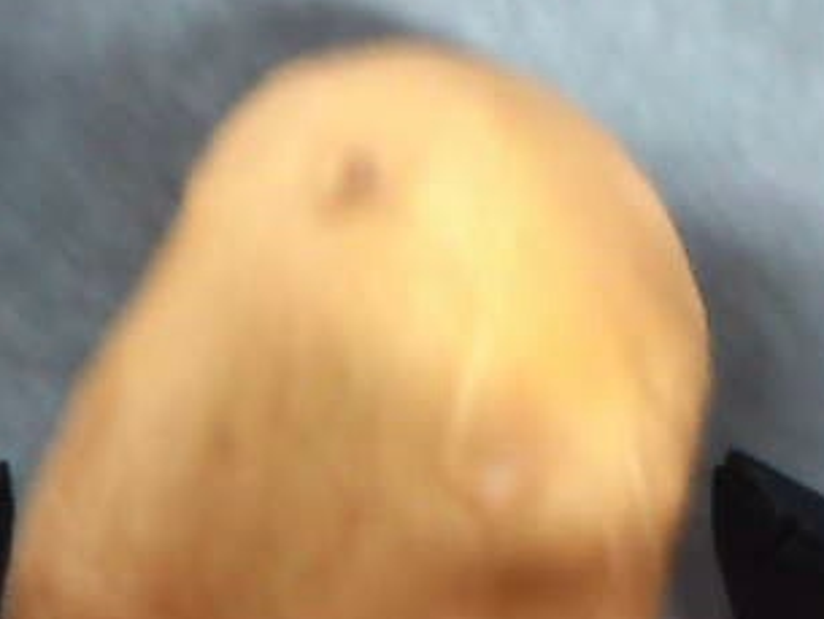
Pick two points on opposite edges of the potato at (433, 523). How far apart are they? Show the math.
Physical size ≈ 5.6 cm
Edges: (60, 433), (663, 580)
Apparent size = √((663 − 60)² + (580 − 433)²) = 621 px
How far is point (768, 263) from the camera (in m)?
0.144
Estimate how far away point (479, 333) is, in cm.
10.4
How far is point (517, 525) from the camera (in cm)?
10.1
